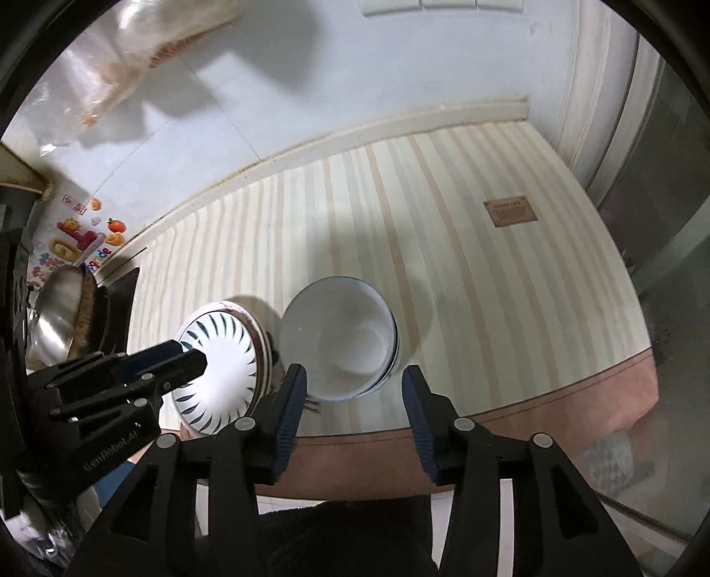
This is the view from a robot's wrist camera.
### How far apart, point to point, are the surface at (186, 157) and the surface at (520, 229)?
A. 10 inches
B. 23 inches
C. 15 inches
D. 35 inches
B

### How far back from the lens is the surface at (520, 229)?
A. 13 inches
B. 52 inches
C. 6 inches
D. 26 inches
A

### Estimate the true distance between the surface at (352, 146) and the surface at (363, 296).
A. 13 inches
B. 8 inches
A

### From the camera, how far is the surface at (352, 146)?
A. 34 inches
B. 18 inches
C. 5 inches
D. 9 inches
B

### From this vantage point, how far off is the surface at (218, 258)?
A. 18 inches
B. 33 inches
A

